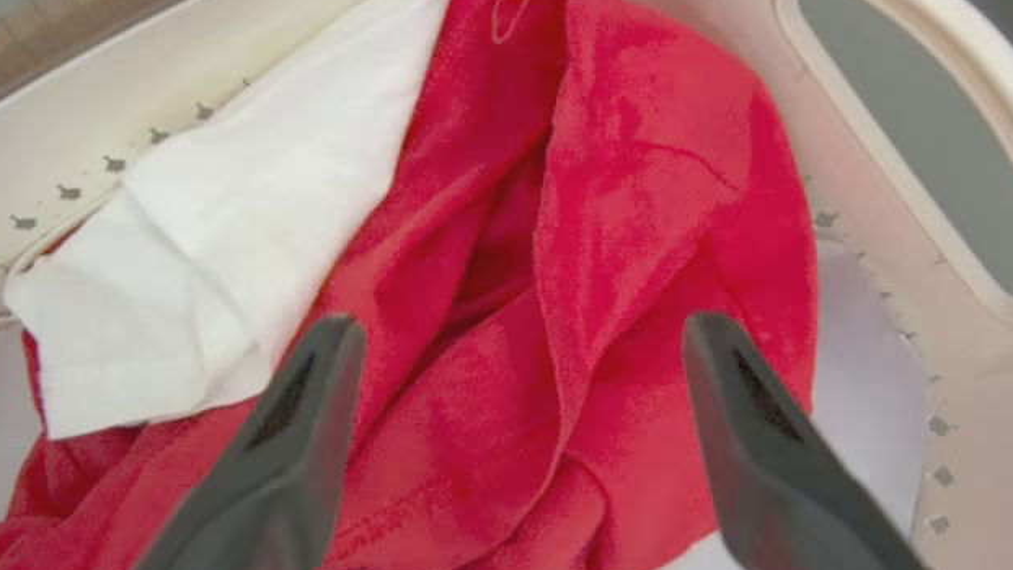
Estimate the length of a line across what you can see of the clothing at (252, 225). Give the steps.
True span ~ 13.1 cm
Endpoints: (46, 413), (428, 66)
Apparent span = sqrt((428 - 46)**2 + (413 - 66)**2) = 516 px
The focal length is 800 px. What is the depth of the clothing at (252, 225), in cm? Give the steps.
Depth = focal length * true span / apparent span = 800 * 13.1 / 516 = 20.3 cm
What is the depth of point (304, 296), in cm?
19.0
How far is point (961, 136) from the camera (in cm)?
35.3
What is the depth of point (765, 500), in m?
0.08
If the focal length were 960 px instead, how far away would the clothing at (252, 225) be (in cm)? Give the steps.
Depth = focal length * true span / apparent span = 960 * 13.1 / 516 = 24.4 cm
